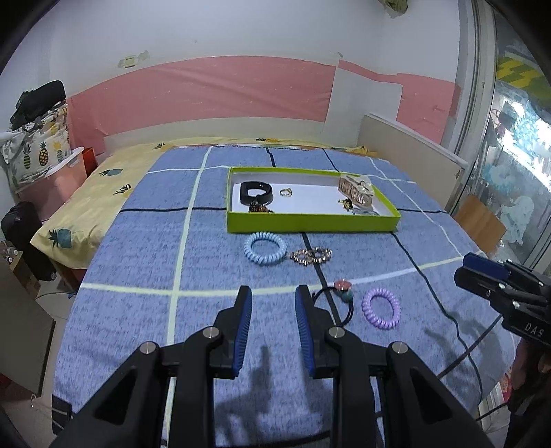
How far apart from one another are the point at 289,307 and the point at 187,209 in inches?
8.50

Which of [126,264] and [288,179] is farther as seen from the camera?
[288,179]

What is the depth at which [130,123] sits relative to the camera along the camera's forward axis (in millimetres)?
1136

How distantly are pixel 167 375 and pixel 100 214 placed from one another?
91.1 centimetres

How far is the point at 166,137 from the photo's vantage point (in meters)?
1.286

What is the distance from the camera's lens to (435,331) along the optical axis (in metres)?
0.179

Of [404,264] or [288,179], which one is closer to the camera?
[404,264]

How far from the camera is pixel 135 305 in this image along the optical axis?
0.580ft

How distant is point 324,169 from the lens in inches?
19.01

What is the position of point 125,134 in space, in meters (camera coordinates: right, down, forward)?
(-1.108, -0.771, 1.181)

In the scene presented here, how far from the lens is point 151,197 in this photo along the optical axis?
32.7 centimetres

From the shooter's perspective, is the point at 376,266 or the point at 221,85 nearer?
the point at 376,266

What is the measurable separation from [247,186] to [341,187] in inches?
7.27

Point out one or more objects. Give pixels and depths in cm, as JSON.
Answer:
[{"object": "bed", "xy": [137, 258], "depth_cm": 22.4}]

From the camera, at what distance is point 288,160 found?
1.609 ft

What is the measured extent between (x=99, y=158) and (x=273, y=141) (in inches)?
55.73

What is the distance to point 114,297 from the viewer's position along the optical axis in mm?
177

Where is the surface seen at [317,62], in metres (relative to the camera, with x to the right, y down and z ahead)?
(0.309, -1.198, 1.063)
